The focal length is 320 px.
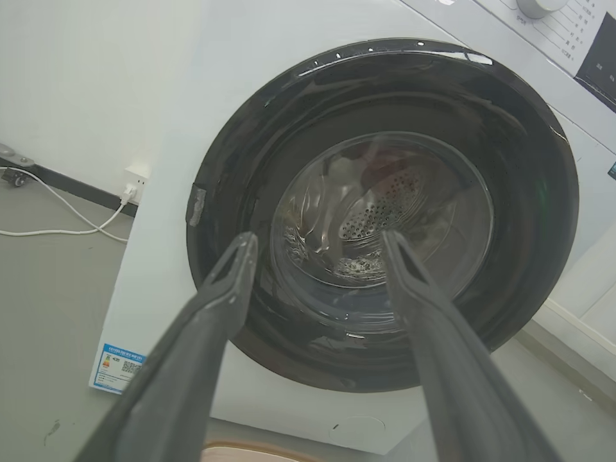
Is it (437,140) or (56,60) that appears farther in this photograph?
(56,60)

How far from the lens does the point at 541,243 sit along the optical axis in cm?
39.9

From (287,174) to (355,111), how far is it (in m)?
0.107

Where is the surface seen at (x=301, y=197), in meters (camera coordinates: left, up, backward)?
(0.009, 0.045, -0.430)

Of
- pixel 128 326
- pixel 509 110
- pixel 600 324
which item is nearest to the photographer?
pixel 509 110

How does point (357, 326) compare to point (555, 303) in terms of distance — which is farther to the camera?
point (555, 303)

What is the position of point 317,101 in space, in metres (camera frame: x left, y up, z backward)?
(-0.011, 0.139, -0.333)

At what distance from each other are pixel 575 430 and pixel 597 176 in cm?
120.4

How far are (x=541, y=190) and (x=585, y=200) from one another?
0.125 m

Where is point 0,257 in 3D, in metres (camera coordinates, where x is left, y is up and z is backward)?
(0.698, -0.061, -0.725)

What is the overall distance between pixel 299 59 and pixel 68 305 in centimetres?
72.5

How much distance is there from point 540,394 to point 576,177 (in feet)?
4.043

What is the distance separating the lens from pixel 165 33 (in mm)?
806

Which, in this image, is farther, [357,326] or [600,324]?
[600,324]

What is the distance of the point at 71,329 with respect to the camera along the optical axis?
66.2 centimetres

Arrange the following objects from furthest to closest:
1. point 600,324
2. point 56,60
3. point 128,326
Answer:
point 600,324, point 56,60, point 128,326

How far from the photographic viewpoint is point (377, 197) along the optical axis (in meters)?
0.447

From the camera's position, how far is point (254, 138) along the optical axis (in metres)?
0.346

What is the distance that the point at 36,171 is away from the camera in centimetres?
98.5

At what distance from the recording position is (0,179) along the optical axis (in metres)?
0.928

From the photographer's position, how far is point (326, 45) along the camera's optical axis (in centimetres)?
32.2

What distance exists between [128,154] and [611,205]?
114.3cm

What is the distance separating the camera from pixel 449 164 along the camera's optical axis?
15.62 inches
